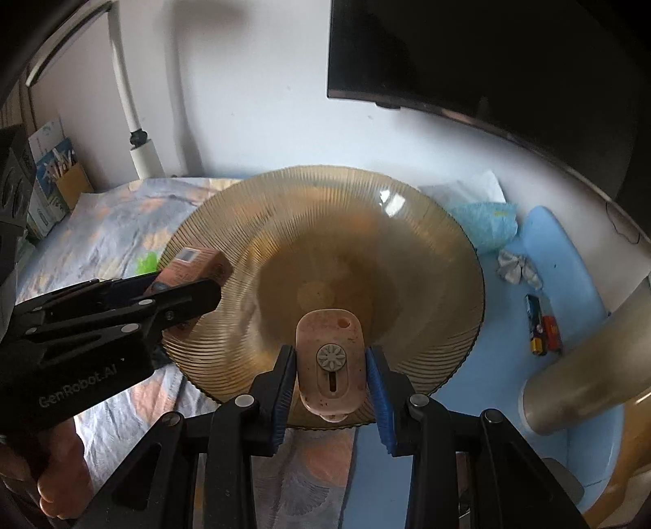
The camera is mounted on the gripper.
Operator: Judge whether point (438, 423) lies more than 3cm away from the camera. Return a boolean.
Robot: true
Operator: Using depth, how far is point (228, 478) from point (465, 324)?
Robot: approx. 17.2cm
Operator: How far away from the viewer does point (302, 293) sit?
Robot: approx. 24.2cm
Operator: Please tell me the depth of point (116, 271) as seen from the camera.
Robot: approx. 26.4cm
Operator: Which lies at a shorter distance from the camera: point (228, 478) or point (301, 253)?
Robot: point (228, 478)
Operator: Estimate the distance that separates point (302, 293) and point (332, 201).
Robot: approx. 11.6cm
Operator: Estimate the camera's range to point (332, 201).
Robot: approx. 27.9cm
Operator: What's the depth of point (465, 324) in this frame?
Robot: approx. 16.2cm
